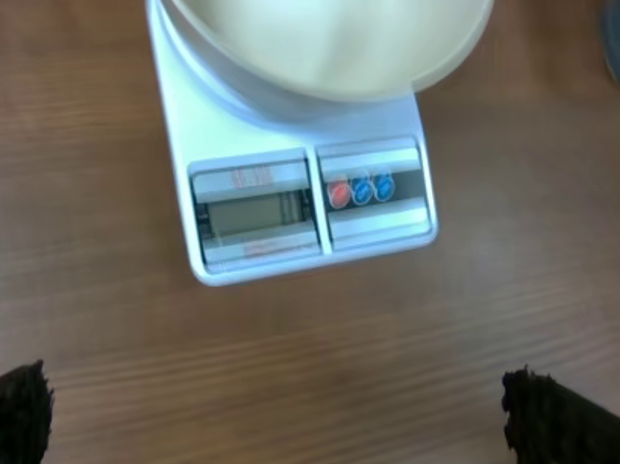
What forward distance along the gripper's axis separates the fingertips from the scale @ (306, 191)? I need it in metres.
Around 0.186 metres forward.

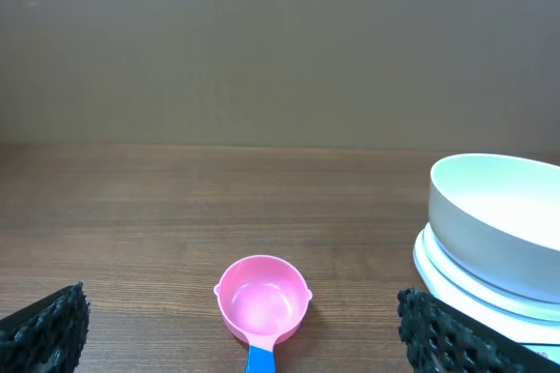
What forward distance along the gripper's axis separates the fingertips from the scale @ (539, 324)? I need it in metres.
Around 0.119 metres forward.

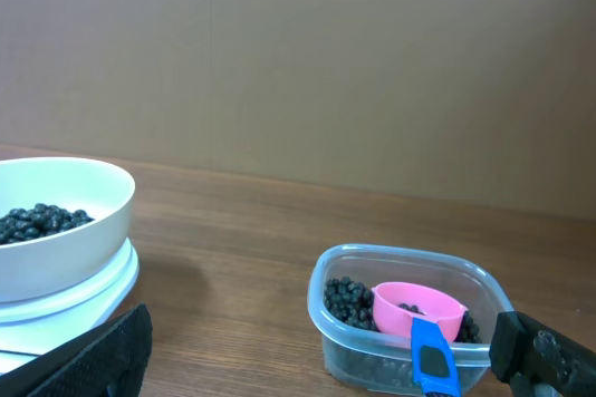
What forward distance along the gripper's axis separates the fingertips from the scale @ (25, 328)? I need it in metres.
Around 0.132 metres forward.

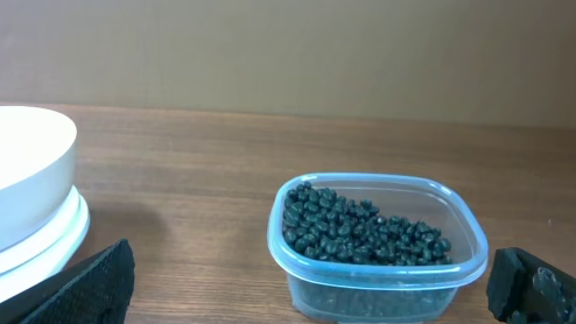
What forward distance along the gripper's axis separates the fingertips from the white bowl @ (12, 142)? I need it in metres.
Around 0.245 metres forward.

